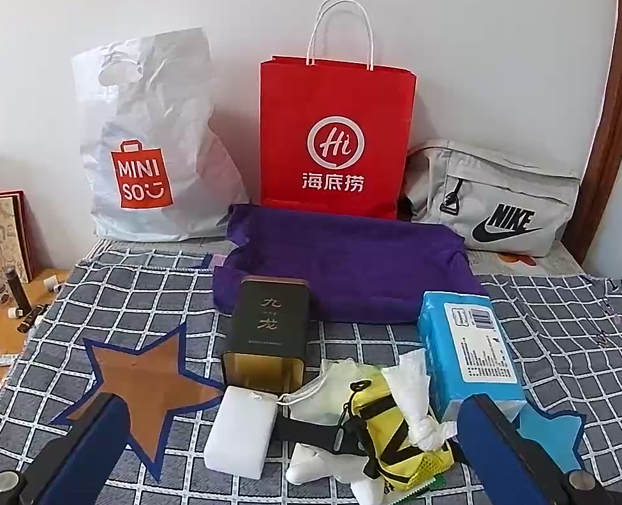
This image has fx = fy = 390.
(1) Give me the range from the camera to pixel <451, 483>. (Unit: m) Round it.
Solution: 0.30m
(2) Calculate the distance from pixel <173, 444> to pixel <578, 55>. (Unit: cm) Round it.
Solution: 94cm
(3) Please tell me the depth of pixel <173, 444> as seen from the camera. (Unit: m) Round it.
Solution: 0.31m
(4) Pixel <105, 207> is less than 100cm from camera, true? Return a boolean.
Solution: true
